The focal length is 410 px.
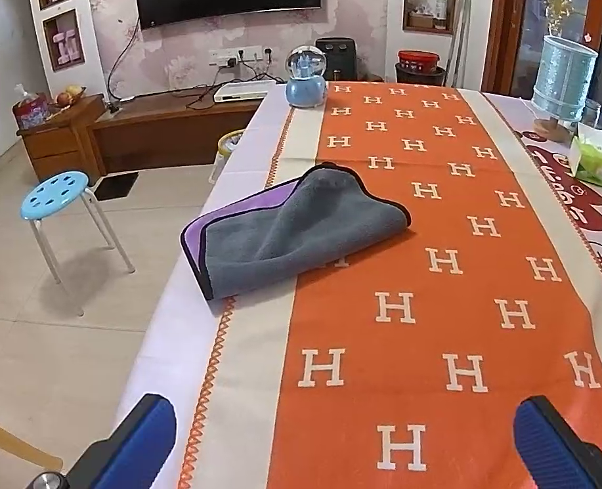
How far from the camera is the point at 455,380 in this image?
376 millimetres

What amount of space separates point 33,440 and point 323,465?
1.317 metres

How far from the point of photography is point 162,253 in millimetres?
1774

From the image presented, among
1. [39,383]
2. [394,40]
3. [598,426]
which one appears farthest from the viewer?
[394,40]

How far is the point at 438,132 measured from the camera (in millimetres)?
835

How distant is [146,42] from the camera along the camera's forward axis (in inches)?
88.07

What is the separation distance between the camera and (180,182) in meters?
2.235

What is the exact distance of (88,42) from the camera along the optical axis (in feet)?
7.063

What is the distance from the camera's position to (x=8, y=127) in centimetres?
295.0

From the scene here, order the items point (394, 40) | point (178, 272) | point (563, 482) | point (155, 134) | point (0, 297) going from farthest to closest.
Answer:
point (155, 134)
point (394, 40)
point (0, 297)
point (178, 272)
point (563, 482)

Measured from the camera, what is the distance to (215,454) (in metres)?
0.333

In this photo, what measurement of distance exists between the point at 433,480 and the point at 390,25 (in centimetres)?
227.8

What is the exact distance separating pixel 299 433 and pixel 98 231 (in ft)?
6.369

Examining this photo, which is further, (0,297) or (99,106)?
(99,106)

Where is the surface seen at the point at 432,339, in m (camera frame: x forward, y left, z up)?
(0.419, -0.144, -0.104)

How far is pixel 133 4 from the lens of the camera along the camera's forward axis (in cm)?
206.4

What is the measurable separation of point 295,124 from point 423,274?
52.3 cm

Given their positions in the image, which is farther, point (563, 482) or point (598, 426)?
point (598, 426)

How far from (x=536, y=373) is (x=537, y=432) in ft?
1.157

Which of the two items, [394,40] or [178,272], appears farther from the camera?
[394,40]

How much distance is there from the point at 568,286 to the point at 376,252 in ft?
0.905

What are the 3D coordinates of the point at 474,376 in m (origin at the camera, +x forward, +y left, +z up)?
(0.376, -0.180, -0.136)

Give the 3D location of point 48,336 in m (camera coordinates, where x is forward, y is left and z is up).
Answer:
(1.425, 1.071, -0.351)
